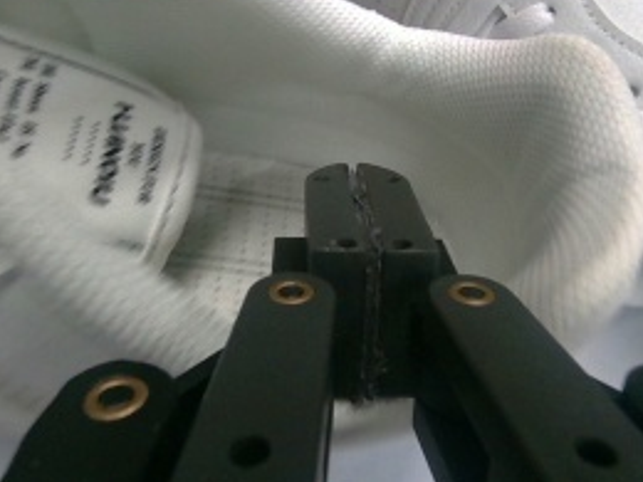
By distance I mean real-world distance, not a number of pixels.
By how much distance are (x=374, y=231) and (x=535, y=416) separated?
0.143ft

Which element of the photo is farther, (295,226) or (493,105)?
(295,226)

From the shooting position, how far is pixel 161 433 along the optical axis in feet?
0.190

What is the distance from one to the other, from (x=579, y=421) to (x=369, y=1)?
16.8 cm

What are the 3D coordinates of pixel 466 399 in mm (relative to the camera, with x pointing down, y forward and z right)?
(19, 66, 18)

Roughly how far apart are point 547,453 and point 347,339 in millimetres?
40

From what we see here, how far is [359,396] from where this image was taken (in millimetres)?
90

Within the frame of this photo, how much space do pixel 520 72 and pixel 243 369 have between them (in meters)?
0.081

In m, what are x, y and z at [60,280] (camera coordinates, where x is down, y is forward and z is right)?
(0.006, 0.088, -0.043)

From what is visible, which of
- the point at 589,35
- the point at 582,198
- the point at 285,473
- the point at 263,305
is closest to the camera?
the point at 285,473

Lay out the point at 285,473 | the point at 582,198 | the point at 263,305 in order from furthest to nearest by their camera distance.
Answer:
the point at 582,198 → the point at 263,305 → the point at 285,473

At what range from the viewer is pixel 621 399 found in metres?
0.063

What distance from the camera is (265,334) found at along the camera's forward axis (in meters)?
0.069

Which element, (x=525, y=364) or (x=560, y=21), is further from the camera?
(x=560, y=21)

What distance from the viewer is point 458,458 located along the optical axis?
7.4 cm

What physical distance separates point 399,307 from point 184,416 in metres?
0.038

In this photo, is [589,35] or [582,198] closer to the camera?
[582,198]

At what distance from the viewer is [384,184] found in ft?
0.369

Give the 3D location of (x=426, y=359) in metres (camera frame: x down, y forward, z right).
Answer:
(0.018, 0.081, 0.016)

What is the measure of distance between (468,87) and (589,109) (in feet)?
0.092

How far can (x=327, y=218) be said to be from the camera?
95 mm

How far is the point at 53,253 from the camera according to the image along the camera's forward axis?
3.47 inches

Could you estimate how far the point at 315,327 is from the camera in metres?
0.071
